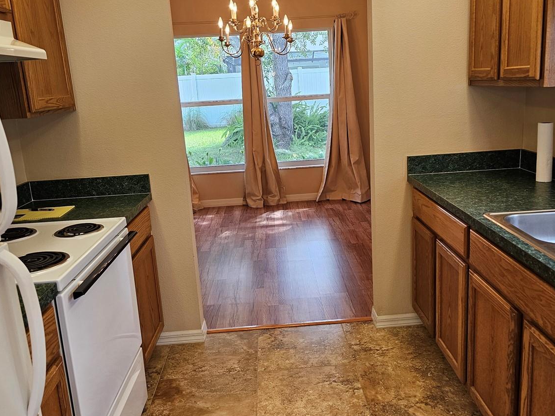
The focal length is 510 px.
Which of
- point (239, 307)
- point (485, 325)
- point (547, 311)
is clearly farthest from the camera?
point (239, 307)

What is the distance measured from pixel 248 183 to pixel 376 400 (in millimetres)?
4316

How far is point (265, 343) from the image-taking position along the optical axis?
3.06 m

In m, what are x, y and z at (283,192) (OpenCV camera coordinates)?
(0.08, -0.20, 6.60)

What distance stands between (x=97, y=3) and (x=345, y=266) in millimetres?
2665

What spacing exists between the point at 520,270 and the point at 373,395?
1.12 meters

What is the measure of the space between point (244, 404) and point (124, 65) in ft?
6.13

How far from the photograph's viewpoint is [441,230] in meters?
2.46

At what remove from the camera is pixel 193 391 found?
8.65ft

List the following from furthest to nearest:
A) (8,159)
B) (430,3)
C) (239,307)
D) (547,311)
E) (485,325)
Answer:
(239,307) → (430,3) → (485,325) → (547,311) → (8,159)

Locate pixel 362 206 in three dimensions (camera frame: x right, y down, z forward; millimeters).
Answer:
(1044, -26, 6250)

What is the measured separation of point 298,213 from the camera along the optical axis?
6.09 metres

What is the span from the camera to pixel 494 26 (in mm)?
2468

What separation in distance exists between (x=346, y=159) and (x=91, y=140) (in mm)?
4035

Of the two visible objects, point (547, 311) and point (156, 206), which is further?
point (156, 206)

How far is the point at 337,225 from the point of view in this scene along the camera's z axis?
18.0 ft

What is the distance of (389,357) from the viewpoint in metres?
2.81

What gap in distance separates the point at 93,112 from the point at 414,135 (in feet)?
5.90

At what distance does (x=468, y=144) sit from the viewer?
2.93 metres

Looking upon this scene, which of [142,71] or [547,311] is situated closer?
[547,311]

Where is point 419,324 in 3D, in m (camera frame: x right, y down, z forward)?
(0.88, 0.72, 3.16)

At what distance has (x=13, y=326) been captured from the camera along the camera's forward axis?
1.09 m

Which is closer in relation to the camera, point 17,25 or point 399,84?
point 17,25
